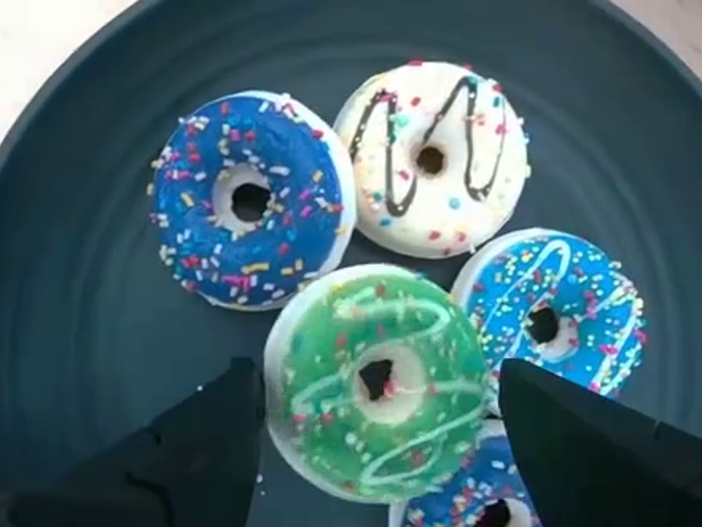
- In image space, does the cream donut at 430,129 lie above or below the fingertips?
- In the photo, the cream donut at 430,129 is above the fingertips.
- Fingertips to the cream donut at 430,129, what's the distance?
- Close to 5.7 cm.
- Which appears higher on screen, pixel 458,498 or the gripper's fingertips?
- In the picture, the gripper's fingertips appear higher than pixel 458,498.
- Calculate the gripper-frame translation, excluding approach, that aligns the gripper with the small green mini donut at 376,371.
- Shift 0.2 cm left and 0.1 cm up.
